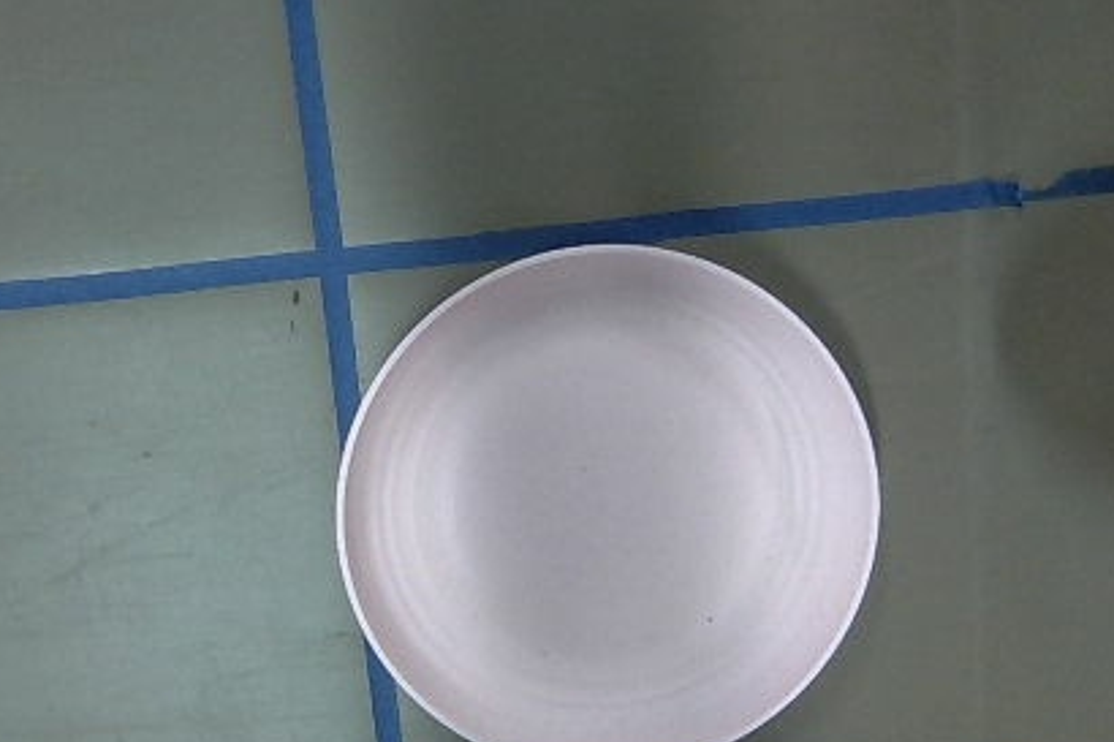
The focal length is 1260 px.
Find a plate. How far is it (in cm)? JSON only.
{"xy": [607, 468], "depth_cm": 48.3}
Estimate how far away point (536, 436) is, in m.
0.479
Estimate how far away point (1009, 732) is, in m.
0.509
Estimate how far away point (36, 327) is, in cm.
47.0
